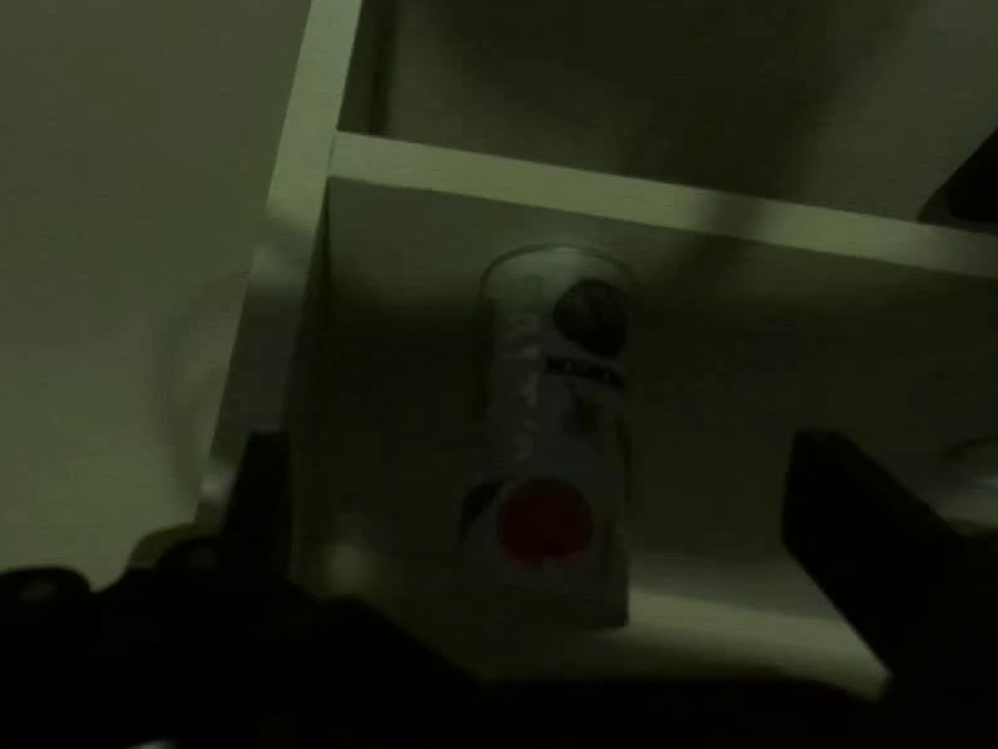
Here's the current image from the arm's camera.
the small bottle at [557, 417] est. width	3.5 cm.
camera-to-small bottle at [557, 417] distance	22.2 cm.
